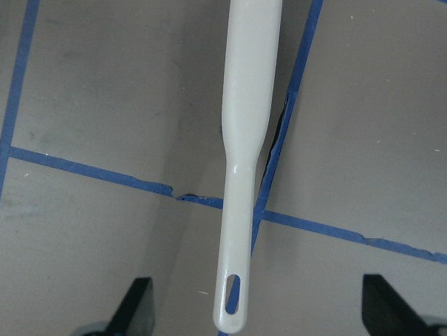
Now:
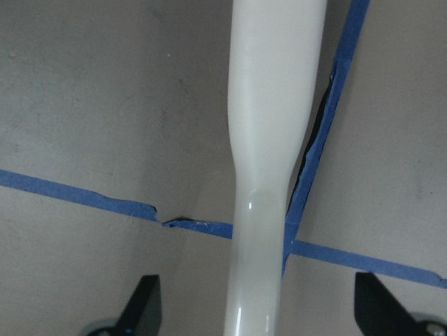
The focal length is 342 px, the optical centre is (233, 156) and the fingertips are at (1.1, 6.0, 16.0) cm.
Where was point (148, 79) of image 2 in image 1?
[170, 103]
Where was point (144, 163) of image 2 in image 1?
[165, 157]
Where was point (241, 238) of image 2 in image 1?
[228, 200]
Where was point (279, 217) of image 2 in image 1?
[251, 185]
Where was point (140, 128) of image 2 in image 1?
[164, 134]
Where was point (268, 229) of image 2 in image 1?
[245, 193]
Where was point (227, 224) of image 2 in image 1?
[219, 199]
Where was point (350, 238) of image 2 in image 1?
[301, 209]
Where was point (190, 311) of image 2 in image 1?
[193, 261]
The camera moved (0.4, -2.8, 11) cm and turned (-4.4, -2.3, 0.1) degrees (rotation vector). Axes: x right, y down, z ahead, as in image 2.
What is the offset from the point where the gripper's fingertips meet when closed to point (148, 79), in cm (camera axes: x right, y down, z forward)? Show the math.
Same point in image 1: (170, 103)
Lens distortion: small
With the camera's turn undone = (170, 103) rotated by (4.4, 2.3, -0.1) degrees = (183, 76)
Parallax in x = 183 − 148 = 35 px
Pixels from centre = 183 − 233 = -50 px
Depth = (focal length × move right − pixels from centre × move ahead) ÷ parallax = (342 × 0.4 − (-50) × 11) ÷ 35 = (136.8 − (-550)) ÷ 35 = 686.8 ÷ 35 = 19.6 cm
Right of the camera = (x − centre x) × depth ÷ focal length = (148 − 233) × 19.6 ÷ 342 = -4.9 cm
Down from the camera = (y − centre y) × depth ÷ focal length = (79 − 156) × 19.6 ÷ 342 = -4.4 cm
Offset = (right, down, depth) − fingertips = (-4.9, -4.4, 19.6) − (1.1, 6.0, 16.0) = (-6.0, -10.4, 3.6) cm
Is that point where the fingertips would close? no
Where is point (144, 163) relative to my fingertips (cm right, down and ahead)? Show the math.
Same point in image 1: (165, 157)
Lens distortion: small
With the camera's turn undone = (165, 157) rotated by (4.4, 2.3, -0.1) degrees = (179, 131)
Parallax in x = 179 − 144 = 35 px
Pixels from centre = 179 − 233 = -54 px
Depth = (focal length × move right − pixels from centre × move ahead) ÷ parallax = (342 × 0.4 − (-54) × 11) ÷ 35 = (136.8 − (-594)) ÷ 35 = 730.8 ÷ 35 = 20.9 cm
Right of the camera = (x − centre x) × depth ÷ focal length = (144 − 233) × 20.9 ÷ 342 = -5.4 cm
Down from the camera = (y − centre y) × depth ÷ focal length = (163 − 156) × 20.9 ÷ 342 = 0.4 cm
Offset = (right, down, depth) − fingertips = (-5.4, 0.4, 20.9) − (1.1, 6.0, 16.0) = (-6.5, -5.6, 4.9) cm
Is that point where the fingertips would close? no
